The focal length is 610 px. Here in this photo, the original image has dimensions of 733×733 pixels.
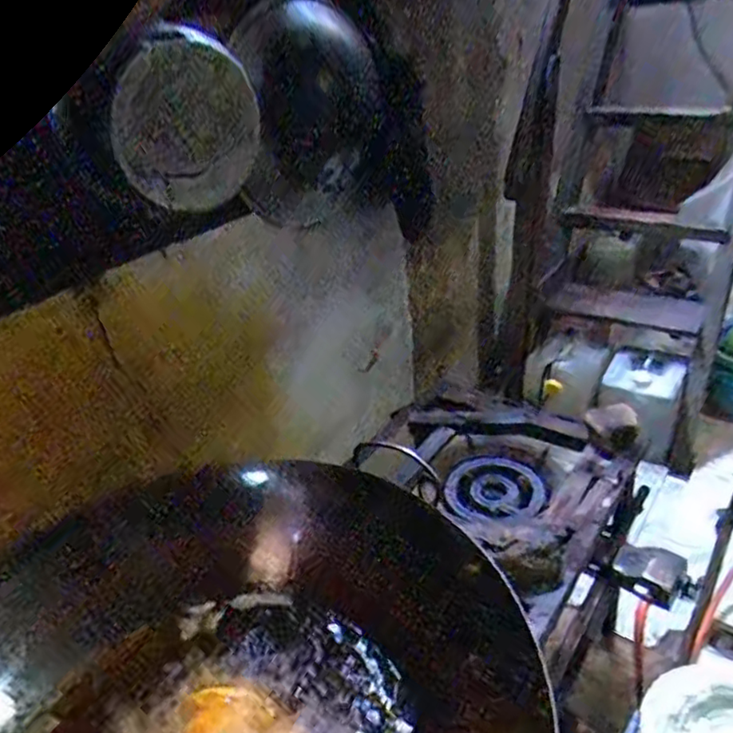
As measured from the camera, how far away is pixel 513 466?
1.466 meters

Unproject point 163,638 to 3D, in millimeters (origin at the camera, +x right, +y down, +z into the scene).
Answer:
(-342, 457, 1032)

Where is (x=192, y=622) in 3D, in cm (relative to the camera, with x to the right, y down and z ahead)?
(-29.6, 43.7, 104.8)

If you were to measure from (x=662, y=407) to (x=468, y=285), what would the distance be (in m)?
0.850

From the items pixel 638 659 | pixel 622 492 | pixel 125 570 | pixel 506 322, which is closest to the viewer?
pixel 125 570

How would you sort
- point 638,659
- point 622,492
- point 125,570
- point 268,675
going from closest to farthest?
point 268,675, point 125,570, point 622,492, point 638,659

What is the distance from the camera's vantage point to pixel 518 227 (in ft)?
6.909

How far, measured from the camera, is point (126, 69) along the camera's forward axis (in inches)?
35.56

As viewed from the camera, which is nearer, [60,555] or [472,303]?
[60,555]

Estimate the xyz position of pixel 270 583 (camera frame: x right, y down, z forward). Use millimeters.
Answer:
(-168, 379, 1073)

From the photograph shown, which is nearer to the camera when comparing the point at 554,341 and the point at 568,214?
the point at 568,214

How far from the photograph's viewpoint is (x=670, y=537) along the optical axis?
2.030 m

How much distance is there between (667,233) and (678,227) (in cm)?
4.2

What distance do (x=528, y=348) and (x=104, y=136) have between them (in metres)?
2.025

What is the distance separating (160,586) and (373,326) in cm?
95.5

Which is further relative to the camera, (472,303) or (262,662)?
(472,303)

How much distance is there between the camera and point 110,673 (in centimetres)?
99.4

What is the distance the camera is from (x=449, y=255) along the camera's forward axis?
1.978m

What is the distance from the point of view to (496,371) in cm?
234.5

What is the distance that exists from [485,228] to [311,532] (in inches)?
52.77

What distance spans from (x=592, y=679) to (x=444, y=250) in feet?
4.316

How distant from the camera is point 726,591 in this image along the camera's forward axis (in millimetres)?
1881

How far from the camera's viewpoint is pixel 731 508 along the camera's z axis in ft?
6.741
